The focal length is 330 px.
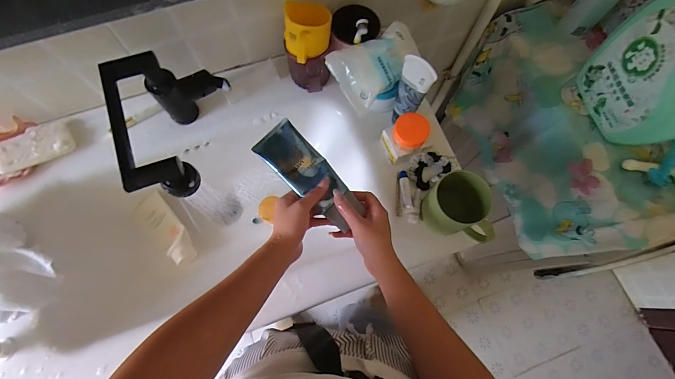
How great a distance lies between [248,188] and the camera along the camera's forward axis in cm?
73.7

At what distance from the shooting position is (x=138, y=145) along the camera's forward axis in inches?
23.50

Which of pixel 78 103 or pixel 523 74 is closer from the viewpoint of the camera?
pixel 78 103

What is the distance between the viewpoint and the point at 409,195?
588 millimetres

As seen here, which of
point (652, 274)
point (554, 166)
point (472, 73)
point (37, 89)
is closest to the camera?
point (37, 89)

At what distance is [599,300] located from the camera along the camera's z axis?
4.598ft

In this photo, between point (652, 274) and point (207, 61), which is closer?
point (207, 61)

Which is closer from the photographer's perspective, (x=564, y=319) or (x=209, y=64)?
(x=209, y=64)

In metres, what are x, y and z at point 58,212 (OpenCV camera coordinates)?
(-0.490, 0.041, 0.586)

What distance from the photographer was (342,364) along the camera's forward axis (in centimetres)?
36.3

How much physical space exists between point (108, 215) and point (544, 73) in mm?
922

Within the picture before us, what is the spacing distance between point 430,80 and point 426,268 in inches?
41.63

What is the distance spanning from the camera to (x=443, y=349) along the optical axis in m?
0.388

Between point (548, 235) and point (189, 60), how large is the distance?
87.8 cm

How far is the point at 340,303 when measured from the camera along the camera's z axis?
4.414ft

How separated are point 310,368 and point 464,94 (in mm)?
814

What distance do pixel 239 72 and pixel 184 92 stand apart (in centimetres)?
11.6

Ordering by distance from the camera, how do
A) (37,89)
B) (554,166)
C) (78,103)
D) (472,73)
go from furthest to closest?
(472,73) → (554,166) → (78,103) → (37,89)

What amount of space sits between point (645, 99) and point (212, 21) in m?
0.744

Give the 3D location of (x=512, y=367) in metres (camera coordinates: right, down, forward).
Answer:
(0.660, 0.675, 1.263)

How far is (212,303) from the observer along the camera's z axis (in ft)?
1.179

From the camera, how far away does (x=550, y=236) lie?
81.1 centimetres

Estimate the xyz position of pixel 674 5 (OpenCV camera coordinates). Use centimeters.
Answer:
(52.1, -28.5, 51.6)
